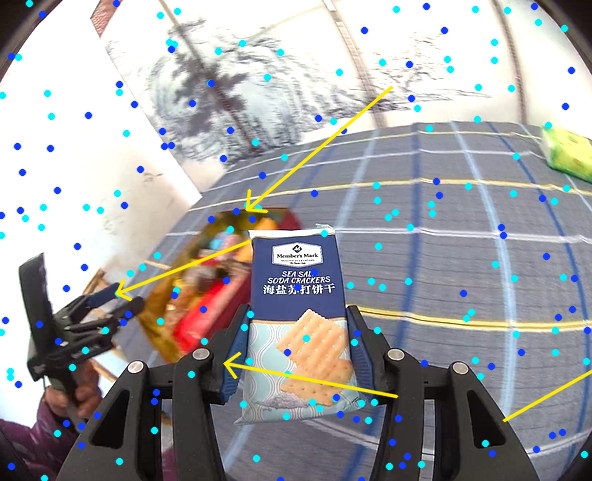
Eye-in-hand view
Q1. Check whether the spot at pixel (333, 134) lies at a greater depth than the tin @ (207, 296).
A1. yes

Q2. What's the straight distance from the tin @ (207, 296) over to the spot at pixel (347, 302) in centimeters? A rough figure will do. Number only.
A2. 19

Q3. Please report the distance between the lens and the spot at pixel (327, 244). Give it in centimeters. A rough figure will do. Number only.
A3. 14

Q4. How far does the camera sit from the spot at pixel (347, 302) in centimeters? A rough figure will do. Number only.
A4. 22

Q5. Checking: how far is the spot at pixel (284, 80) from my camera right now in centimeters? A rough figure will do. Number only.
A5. 63

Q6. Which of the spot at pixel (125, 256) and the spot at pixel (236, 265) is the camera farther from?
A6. spot at pixel (125, 256)

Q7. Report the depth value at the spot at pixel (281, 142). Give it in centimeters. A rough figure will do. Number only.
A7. 82

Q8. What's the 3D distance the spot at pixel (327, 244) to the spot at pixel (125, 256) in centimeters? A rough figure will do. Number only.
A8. 117

